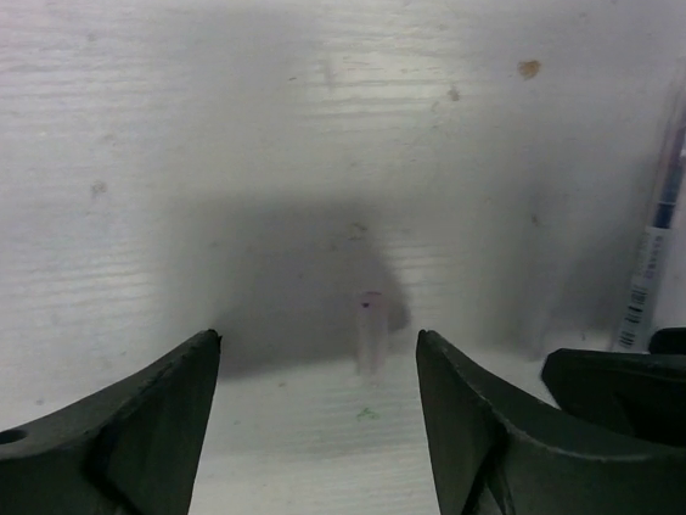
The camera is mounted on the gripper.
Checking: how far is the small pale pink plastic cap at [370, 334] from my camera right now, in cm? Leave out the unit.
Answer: 15.9
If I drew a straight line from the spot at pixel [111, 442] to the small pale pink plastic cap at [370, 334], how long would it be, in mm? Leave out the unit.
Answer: 94
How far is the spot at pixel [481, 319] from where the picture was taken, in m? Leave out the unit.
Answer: 0.164
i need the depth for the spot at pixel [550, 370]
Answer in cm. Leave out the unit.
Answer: 16.0
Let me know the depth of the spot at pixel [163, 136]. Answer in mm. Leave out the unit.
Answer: 130
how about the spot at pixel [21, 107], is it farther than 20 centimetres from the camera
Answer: no
